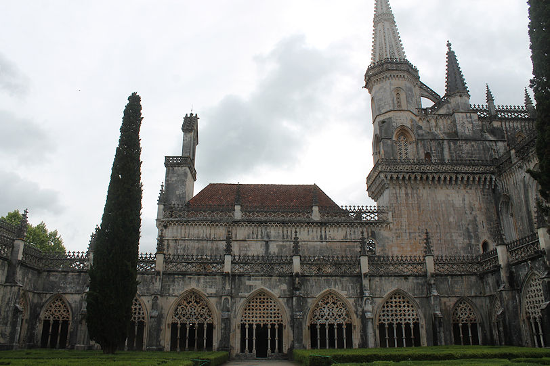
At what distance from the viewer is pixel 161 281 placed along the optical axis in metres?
23.5

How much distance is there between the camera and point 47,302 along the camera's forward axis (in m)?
23.0

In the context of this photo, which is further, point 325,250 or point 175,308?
point 325,250

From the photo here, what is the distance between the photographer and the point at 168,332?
22.9 m

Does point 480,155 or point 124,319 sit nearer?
point 124,319

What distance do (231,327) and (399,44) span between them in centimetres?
3171

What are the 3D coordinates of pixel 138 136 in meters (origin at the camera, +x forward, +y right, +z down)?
(22.03, -7.26, -2.45)

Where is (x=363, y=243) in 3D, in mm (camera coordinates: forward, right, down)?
(24625, 5253, 3582)

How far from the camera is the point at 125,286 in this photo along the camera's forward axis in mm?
19641

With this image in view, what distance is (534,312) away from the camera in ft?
66.4

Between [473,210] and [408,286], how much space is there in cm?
1481

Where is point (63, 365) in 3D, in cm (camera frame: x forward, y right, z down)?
(1152, -589, 509)

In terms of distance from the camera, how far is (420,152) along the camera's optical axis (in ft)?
122

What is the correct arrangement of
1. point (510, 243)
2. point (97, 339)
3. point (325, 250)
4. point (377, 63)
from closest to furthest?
1. point (97, 339)
2. point (510, 243)
3. point (325, 250)
4. point (377, 63)

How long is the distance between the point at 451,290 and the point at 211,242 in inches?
708

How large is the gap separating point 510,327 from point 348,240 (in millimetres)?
13993

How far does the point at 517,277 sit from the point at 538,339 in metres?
3.03

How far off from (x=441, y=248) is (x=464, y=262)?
8949 mm

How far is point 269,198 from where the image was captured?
36.7 m

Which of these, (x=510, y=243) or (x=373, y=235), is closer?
(x=510, y=243)

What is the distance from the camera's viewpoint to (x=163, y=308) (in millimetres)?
23172

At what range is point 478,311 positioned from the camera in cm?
2412

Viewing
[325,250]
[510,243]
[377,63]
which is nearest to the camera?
[510,243]
